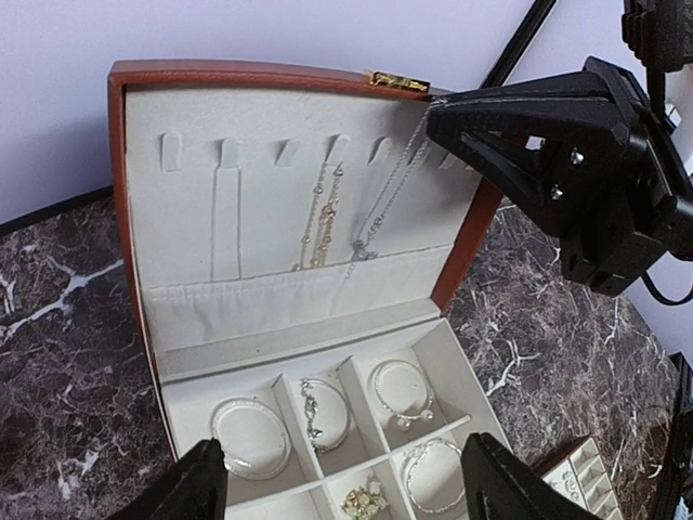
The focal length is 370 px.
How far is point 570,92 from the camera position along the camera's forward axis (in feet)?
0.40

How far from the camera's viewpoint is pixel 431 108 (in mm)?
144

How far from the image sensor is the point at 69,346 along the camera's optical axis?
0.23 meters

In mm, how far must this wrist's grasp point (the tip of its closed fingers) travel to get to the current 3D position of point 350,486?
193

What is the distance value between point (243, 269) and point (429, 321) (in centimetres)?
16.7

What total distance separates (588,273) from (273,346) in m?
0.19

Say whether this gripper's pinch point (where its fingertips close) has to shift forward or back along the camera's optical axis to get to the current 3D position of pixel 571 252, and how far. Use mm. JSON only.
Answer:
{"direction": "forward", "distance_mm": 50}

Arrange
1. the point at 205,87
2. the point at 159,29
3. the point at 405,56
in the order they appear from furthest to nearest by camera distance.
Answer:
the point at 405,56
the point at 159,29
the point at 205,87

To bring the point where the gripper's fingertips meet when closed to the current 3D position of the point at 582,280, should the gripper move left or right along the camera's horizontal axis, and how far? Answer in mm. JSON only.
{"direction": "right", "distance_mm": 104}

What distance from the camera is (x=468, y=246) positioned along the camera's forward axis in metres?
0.27

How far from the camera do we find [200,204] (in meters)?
0.16

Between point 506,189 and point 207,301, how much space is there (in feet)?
0.54

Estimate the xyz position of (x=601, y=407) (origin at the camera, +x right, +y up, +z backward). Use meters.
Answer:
(0.351, -0.194, -0.381)

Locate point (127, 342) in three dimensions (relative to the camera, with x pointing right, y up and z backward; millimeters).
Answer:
(-165, -64, -256)

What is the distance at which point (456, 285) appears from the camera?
0.29m

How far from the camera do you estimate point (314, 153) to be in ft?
0.56

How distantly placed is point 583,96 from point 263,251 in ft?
0.56

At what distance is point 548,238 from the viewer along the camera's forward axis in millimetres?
564

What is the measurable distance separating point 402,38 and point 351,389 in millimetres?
454

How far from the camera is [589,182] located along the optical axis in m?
0.12

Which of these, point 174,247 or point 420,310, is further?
point 420,310

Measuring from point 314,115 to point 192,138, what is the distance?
54 millimetres

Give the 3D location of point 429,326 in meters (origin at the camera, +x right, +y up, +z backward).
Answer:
(0.076, -0.054, -0.297)

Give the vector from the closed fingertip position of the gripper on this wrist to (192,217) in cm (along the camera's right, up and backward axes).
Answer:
(-7.0, 7.5, -7.1)

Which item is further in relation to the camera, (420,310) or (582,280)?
(420,310)

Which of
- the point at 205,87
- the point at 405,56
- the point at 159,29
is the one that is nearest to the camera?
the point at 205,87
